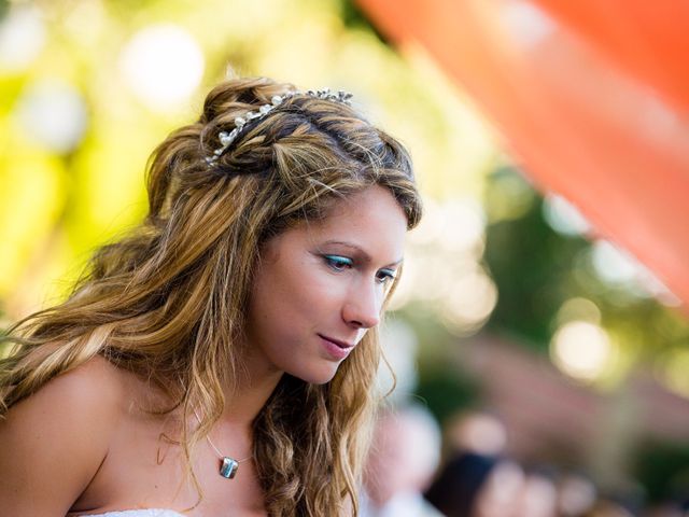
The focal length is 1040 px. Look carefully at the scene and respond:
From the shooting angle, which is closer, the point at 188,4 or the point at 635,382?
the point at 188,4

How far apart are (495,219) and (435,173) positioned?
13362mm

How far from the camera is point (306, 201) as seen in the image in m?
2.47

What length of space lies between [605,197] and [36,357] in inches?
63.5

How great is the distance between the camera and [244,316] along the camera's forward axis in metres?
2.56

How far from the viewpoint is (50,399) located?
7.64 ft

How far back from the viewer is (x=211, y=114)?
111 inches

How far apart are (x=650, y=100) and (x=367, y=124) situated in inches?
30.2

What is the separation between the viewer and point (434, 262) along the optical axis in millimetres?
27531

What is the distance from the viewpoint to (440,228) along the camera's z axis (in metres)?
22.7

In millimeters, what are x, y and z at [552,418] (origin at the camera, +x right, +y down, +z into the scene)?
(4801, 3685, 23984)

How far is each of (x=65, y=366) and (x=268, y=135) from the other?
2.45 ft

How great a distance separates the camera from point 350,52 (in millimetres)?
12500

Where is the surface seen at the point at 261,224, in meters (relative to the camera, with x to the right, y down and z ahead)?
(-0.20, -0.08, 2.51)

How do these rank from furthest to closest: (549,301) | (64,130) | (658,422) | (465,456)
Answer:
(549,301)
(658,422)
(64,130)
(465,456)

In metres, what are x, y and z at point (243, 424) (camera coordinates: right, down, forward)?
(-0.27, 0.44, 2.76)

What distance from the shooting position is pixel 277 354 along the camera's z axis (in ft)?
8.18

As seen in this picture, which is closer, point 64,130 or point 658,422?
point 64,130

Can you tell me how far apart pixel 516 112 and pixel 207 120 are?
92 centimetres

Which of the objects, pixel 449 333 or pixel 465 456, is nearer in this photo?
pixel 465 456

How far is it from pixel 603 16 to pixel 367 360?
1.12 meters

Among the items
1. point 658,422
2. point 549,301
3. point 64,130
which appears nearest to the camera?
point 64,130

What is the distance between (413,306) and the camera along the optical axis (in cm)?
2677
